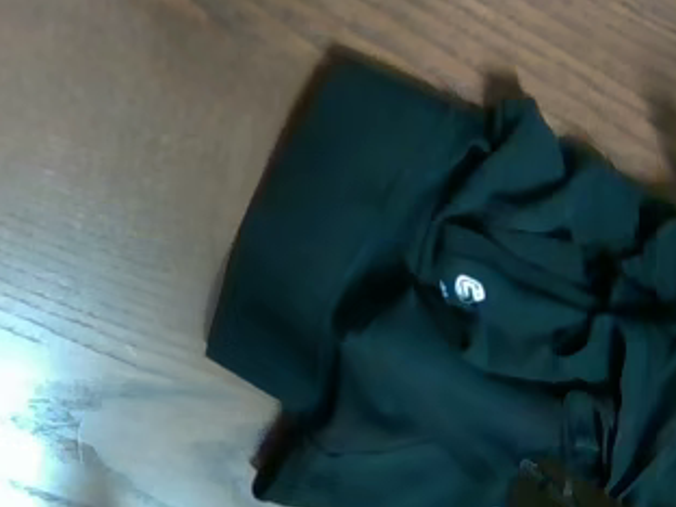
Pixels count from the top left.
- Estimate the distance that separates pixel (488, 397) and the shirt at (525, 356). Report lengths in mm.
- about 29 mm
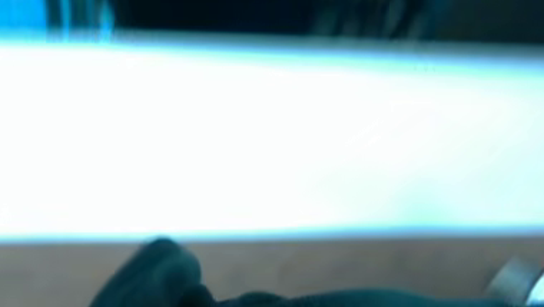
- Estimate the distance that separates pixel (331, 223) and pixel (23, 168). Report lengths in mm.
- about 607 mm
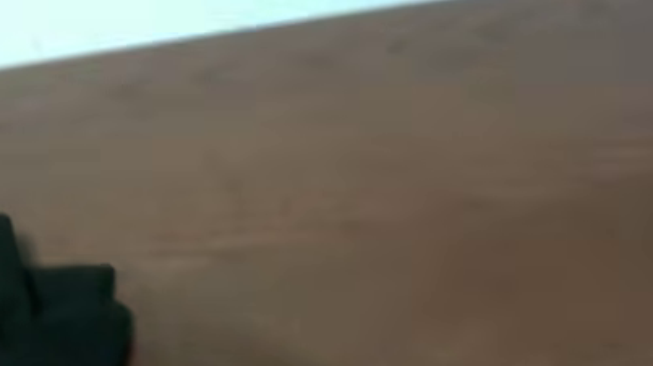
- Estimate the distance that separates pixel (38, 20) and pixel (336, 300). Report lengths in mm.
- about 461 mm
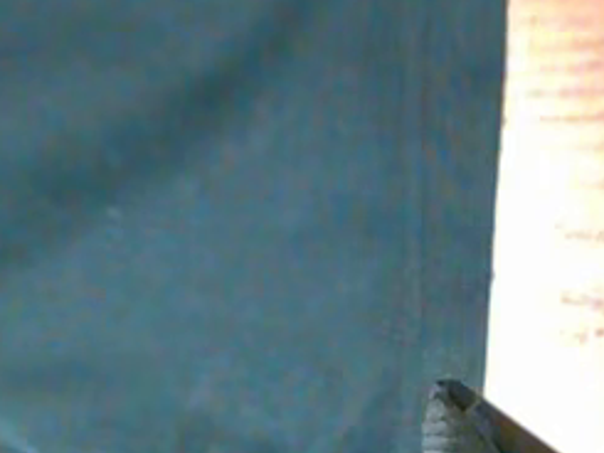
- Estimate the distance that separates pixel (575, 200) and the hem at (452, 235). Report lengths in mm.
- about 26 mm
